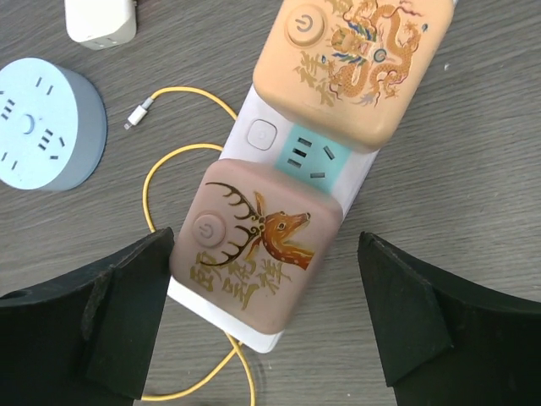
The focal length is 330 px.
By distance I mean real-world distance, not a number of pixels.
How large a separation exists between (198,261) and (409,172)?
0.13 metres

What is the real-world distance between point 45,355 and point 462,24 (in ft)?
0.75

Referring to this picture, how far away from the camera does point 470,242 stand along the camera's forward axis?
181 mm

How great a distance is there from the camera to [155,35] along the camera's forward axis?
24.5cm

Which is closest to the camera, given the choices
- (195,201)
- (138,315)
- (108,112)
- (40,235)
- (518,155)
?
(138,315)

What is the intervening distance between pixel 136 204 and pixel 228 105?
0.10 metres

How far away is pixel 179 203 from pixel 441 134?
177mm

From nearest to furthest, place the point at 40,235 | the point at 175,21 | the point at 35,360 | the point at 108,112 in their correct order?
the point at 35,360
the point at 175,21
the point at 108,112
the point at 40,235

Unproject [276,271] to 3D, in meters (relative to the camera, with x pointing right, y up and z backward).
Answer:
(0.002, -0.025, -0.124)

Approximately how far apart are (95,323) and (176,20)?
22.7cm

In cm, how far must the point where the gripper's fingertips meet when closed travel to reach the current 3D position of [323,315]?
8.8

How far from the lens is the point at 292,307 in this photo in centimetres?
12.5

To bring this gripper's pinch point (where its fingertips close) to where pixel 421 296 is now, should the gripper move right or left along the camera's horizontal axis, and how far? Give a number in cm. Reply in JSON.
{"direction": "right", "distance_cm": 4.3}

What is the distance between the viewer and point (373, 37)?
11.1cm

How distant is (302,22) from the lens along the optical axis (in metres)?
0.12

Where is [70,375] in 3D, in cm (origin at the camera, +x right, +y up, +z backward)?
(-4.6, -3.9, -7.4)

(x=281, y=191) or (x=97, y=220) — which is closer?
(x=281, y=191)

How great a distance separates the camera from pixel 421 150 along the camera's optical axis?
188 mm

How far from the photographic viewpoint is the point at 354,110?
114mm

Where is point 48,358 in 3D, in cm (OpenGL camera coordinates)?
(-4.5, -3.2, -6.6)

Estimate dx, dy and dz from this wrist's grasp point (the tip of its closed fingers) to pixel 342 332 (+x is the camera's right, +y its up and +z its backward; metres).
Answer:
(0.047, -0.063, -0.056)

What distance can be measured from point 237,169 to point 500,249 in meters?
0.15

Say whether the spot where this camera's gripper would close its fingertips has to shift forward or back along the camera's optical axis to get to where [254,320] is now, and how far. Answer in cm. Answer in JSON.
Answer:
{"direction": "back", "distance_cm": 2.2}

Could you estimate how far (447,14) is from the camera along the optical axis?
10.7cm

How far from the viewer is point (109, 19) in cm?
23.9

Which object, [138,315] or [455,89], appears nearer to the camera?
[138,315]

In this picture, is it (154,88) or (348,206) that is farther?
(154,88)
